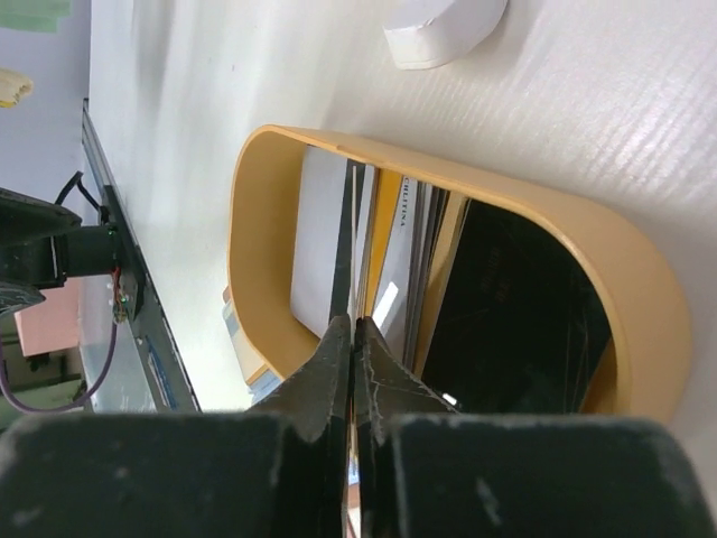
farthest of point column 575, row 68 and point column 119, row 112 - Point column 119, row 112.
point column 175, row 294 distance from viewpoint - 0.462 m.
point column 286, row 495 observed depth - 0.039 m.
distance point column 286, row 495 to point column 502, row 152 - 0.143 m.
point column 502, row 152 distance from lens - 0.159 m.
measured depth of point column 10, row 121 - 0.741 m.
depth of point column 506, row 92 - 0.156 m.
